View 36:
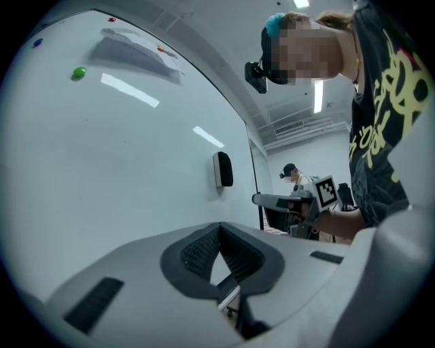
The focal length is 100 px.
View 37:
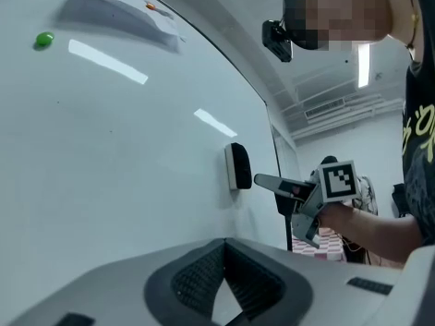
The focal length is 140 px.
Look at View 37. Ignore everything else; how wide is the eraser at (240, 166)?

The eraser at (240, 166) is roughly 2.0 in across.

